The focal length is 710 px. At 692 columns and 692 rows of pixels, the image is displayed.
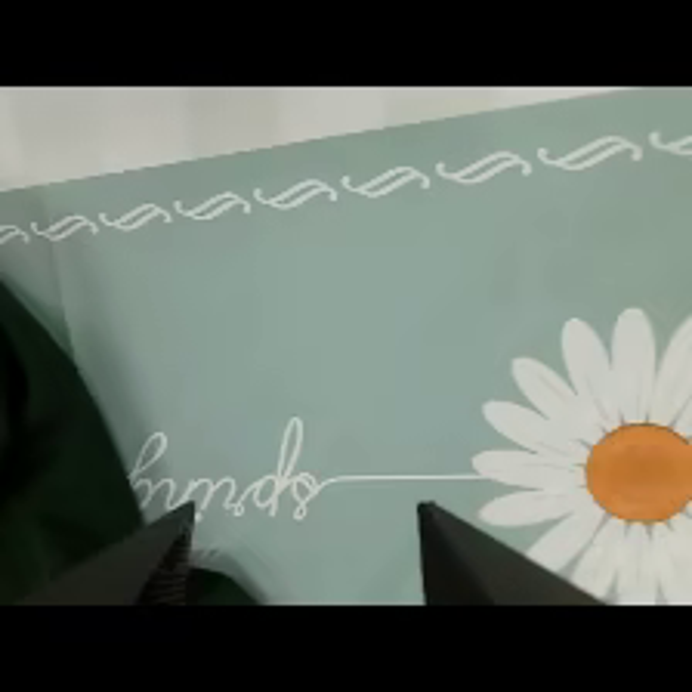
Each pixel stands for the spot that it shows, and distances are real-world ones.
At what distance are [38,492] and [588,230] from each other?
0.871ft

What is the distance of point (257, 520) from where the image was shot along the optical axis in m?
0.318

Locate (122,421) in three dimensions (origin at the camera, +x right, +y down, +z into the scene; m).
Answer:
(-0.083, 0.017, 0.327)

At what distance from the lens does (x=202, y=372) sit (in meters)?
0.310

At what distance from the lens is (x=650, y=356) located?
0.255 metres

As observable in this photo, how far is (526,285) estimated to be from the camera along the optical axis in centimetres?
26.3

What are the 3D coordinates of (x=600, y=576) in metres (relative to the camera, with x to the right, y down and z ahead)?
(0.117, 0.074, 0.277)

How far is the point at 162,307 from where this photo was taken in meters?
0.309

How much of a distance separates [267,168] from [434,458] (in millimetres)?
134

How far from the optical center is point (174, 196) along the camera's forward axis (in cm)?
29.6

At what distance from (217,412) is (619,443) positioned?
163mm

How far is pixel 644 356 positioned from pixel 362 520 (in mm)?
128

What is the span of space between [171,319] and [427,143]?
0.422 ft

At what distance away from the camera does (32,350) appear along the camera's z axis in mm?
325

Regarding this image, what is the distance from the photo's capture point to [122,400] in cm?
32.5

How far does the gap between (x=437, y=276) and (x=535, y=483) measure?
90 millimetres

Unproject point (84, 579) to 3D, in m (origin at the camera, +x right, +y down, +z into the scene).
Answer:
(-0.043, 0.039, 0.142)

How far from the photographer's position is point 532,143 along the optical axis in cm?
25.2
